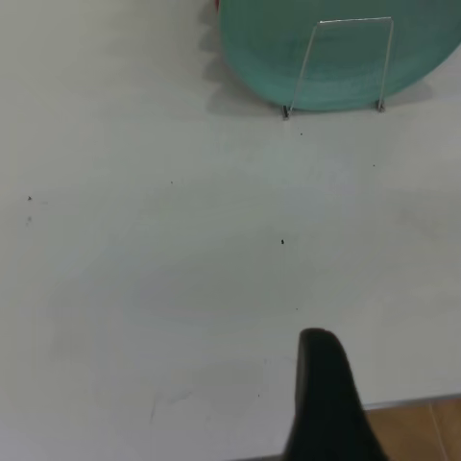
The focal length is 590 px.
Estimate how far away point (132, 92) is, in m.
0.541
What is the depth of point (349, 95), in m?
0.510
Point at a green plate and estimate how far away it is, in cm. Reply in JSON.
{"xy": [259, 49], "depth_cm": 48.7}
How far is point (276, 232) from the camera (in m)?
0.475
